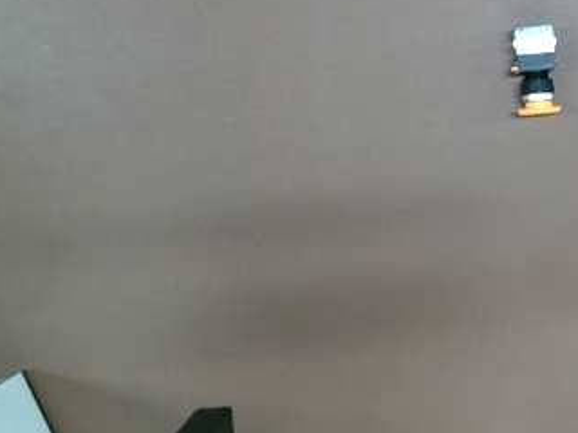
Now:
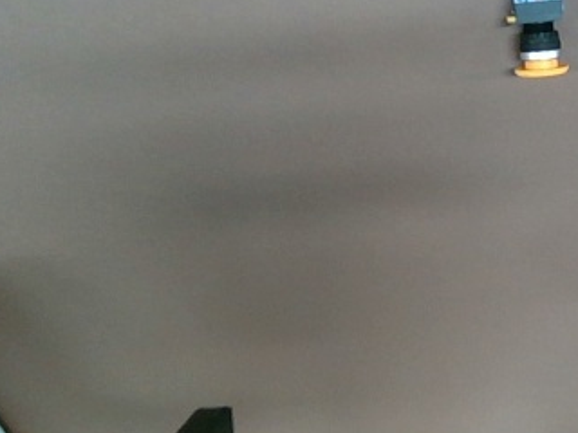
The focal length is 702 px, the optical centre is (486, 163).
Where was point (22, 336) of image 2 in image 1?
[82, 345]
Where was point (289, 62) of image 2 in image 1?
[333, 104]
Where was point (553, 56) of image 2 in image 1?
[548, 98]
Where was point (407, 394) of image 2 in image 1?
[420, 406]
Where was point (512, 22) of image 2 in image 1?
[515, 72]
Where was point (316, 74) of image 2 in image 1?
[355, 115]
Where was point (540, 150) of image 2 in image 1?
[539, 180]
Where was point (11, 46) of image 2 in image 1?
[109, 89]
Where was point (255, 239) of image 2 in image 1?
[294, 257]
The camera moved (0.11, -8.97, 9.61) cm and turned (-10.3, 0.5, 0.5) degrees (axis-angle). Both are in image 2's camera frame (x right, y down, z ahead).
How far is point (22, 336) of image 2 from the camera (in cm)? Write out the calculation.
Same point in image 1: (82, 345)
Lens distortion: too large to triangulate
Estimated depth ≈ 58.3 cm
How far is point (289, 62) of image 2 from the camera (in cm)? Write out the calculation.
Same point in image 1: (333, 104)
Lens distortion: small
With the camera's turn undone = (333, 104) rotated by (10.3, -0.5, -0.5) degrees = (320, -25)
Shift in y = -25 − 62 = -87 px
Pixels from centre = -25 − 163 = -188 px
Depth = (focal length × move down − pixels from centre × move ahead) ÷ shift = (702 × (-8.97) − (-188) × 9.61) ÷ (-87) = (-6296.94 − (-1806.68)) ÷ (-87) = -4490.26 ÷ (-87) = 51.6 cm
